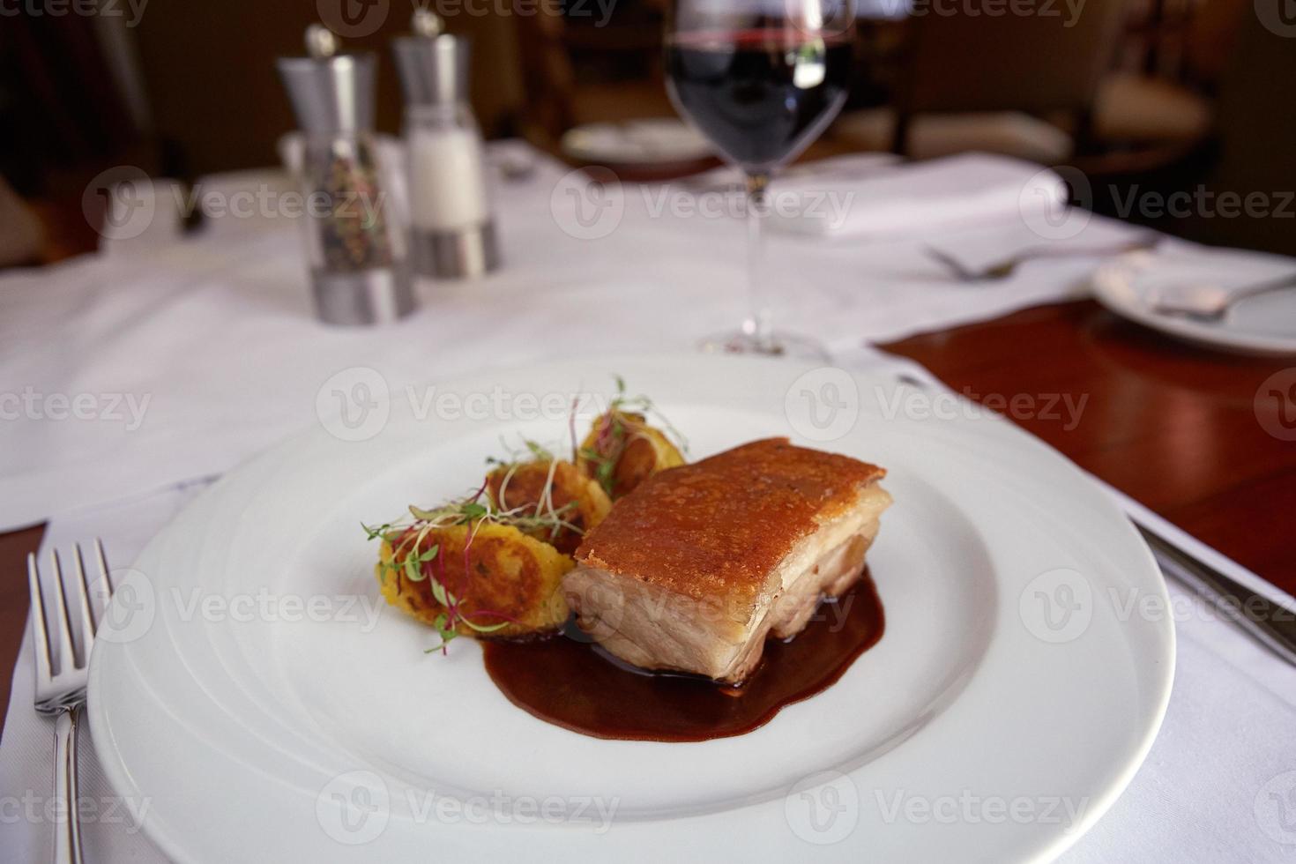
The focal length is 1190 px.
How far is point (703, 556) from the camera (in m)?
0.390
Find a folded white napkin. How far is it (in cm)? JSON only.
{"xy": [918, 197], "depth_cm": 77.3}
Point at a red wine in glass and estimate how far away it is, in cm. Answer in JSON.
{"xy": [758, 112], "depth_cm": 57.8}
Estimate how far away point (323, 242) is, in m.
0.659
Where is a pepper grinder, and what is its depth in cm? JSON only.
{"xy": [344, 188], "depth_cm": 65.3}
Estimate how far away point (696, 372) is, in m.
0.536
